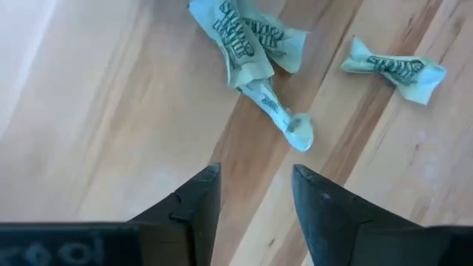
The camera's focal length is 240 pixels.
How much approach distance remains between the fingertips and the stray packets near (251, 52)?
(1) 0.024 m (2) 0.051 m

2

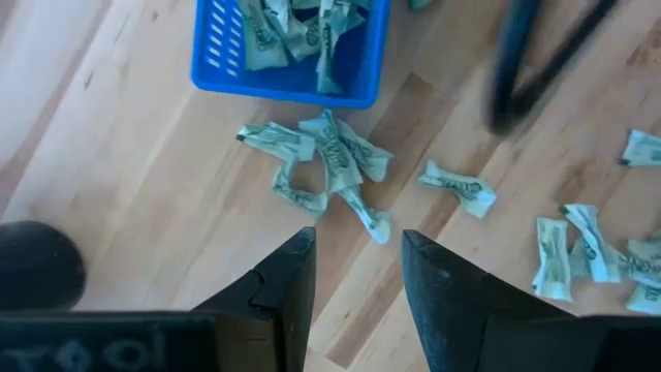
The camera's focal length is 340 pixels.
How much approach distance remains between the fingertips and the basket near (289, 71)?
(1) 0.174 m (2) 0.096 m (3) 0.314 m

1

